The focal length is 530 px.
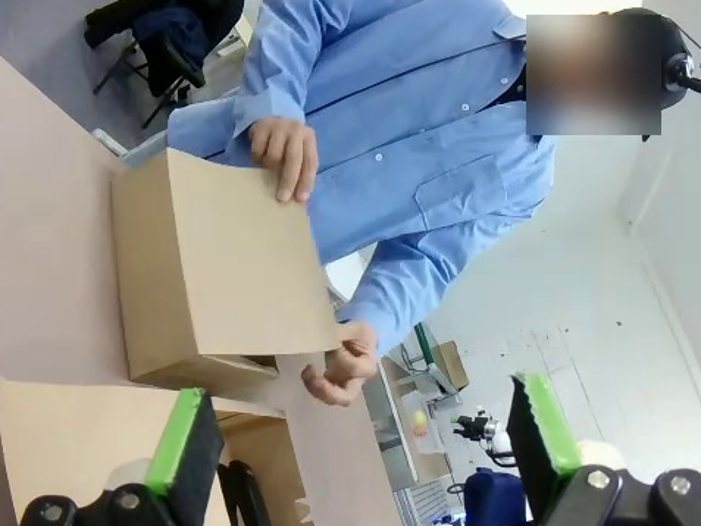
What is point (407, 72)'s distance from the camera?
0.734 m

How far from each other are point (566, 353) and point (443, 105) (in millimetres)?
3433

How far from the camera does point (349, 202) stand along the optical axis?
0.797 m

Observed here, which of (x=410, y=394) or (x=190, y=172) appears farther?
(x=410, y=394)

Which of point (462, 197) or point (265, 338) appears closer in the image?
point (265, 338)

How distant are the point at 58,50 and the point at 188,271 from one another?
1.703m

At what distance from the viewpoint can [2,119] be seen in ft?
1.366

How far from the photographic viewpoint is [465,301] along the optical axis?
408.4 centimetres

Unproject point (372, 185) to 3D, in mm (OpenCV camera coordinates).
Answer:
(33, -114, 785)

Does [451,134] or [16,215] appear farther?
[451,134]

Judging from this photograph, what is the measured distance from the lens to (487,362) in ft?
12.588

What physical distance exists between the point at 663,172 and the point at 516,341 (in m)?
1.649

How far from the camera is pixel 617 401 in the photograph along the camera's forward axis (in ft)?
11.292

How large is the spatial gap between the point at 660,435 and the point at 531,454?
399.1 centimetres

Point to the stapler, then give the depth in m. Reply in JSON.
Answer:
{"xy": [247, 504], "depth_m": 0.537}

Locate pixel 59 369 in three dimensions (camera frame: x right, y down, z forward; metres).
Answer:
(-0.242, 0.090, 0.394)

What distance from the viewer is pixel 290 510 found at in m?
0.559

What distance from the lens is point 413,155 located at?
76.7cm
